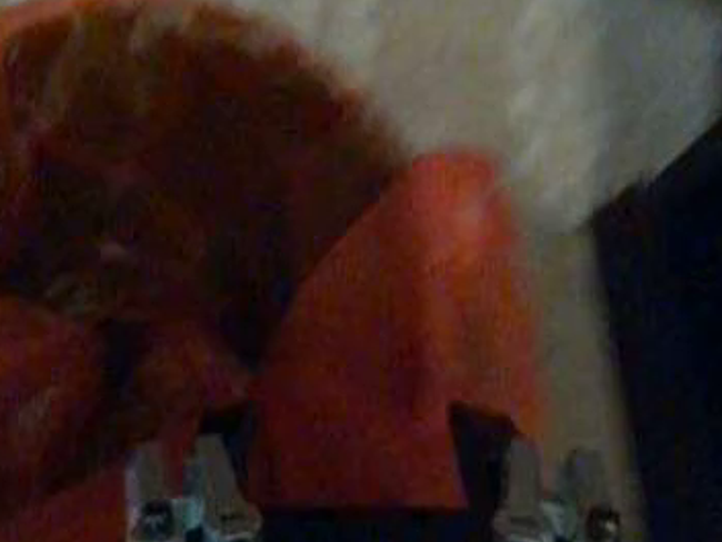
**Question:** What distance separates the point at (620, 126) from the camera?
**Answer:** roughly 77.0 centimeters

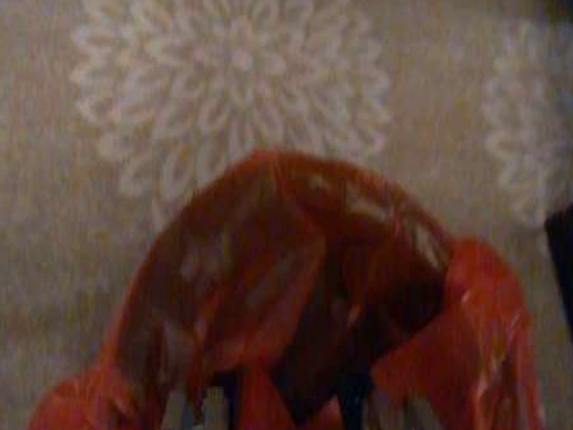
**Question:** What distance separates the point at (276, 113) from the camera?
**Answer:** roughly 59.3 centimeters

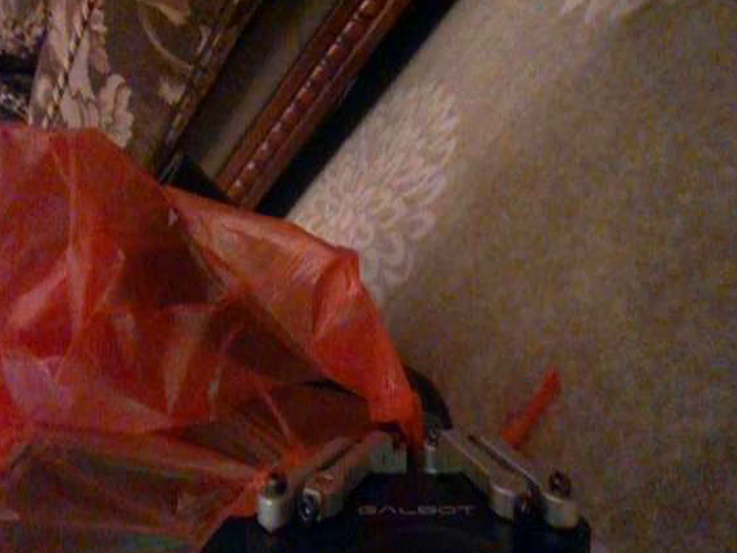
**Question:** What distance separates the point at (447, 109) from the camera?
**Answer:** roughly 62.4 centimeters

